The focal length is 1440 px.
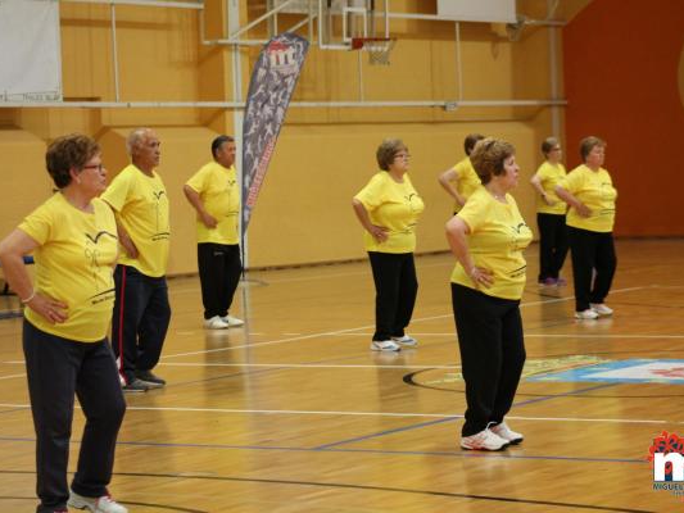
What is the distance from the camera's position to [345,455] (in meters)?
7.67

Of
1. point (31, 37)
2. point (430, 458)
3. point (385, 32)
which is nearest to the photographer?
point (430, 458)

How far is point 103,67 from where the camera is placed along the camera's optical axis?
20.8 metres

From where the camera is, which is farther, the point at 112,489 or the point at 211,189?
the point at 211,189

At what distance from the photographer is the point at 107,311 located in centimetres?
635

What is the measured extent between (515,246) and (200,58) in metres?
15.1

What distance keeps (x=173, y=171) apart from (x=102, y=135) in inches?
49.2

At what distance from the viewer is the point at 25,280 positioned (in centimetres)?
608

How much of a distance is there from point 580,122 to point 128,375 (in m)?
17.9

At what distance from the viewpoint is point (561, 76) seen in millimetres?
27271

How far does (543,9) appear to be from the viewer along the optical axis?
2703 cm

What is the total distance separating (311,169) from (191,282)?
350 cm

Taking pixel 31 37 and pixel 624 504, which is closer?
pixel 624 504

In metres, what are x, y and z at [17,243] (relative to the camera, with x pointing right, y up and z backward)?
(-1.35, 0.06, -6.03)

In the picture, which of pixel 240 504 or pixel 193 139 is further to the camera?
pixel 193 139

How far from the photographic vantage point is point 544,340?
12420 mm

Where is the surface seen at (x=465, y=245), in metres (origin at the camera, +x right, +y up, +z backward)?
(0.63, 0.06, -7.42)

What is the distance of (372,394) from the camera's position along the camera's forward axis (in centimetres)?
990

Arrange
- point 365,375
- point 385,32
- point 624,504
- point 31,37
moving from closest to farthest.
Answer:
point 624,504
point 365,375
point 31,37
point 385,32

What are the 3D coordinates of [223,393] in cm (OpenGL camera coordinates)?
(-84, -97, -1027)

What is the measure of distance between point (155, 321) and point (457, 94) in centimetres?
1608

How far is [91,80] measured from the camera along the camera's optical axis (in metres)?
20.6

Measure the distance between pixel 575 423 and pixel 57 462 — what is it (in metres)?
3.28
